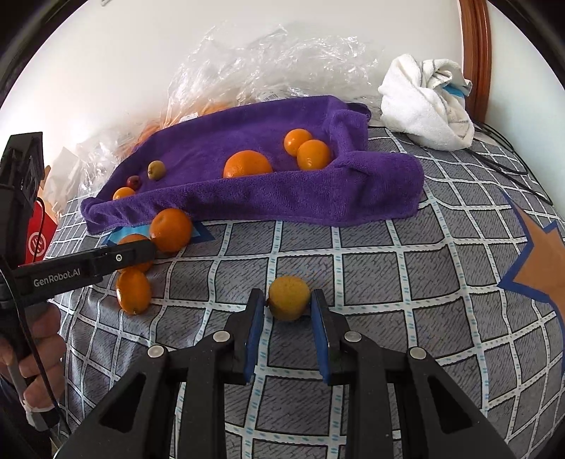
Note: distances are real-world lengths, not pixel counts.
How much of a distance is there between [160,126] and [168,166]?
0.206m

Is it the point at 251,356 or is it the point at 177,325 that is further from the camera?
the point at 177,325

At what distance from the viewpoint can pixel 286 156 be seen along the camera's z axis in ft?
0.721

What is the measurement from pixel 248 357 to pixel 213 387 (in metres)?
0.020

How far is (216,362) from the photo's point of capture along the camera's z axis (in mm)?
62

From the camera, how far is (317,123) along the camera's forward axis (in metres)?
0.263

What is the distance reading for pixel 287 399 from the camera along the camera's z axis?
9.0 cm

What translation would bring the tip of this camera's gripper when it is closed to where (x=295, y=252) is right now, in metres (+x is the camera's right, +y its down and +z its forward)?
(0.005, -0.029, 0.019)

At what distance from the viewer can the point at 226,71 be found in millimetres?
318

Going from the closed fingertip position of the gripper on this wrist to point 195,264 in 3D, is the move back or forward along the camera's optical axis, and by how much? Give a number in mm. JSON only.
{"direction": "forward", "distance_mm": 28}

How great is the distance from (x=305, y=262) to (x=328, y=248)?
1.8 cm

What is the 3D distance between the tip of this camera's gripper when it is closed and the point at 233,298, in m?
0.036

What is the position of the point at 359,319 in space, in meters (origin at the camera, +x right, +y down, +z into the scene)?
(0.041, 0.044, 0.113)

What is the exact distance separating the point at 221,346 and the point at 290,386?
2.13 inches

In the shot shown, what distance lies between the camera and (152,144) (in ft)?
1.006

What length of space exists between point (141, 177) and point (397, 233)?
34.8 centimetres

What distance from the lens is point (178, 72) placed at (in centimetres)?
30.3

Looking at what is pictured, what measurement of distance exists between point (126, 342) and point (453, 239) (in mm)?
256

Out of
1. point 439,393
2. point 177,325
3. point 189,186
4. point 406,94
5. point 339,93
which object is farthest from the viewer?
point 339,93

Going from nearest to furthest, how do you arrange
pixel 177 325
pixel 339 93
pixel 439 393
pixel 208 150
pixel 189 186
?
pixel 439 393, pixel 177 325, pixel 189 186, pixel 208 150, pixel 339 93

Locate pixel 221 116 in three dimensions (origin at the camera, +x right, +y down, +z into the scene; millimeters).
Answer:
(-103, -198, 295)

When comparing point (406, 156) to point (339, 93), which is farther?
point (339, 93)

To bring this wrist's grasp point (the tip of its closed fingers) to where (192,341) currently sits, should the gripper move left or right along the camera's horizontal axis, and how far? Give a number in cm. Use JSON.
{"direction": "left", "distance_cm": 6.2}

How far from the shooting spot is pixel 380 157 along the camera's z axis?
0.446 feet

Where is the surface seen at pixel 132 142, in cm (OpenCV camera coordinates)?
(-30.2, -19.2, 31.5)

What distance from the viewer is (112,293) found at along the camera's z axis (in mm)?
155
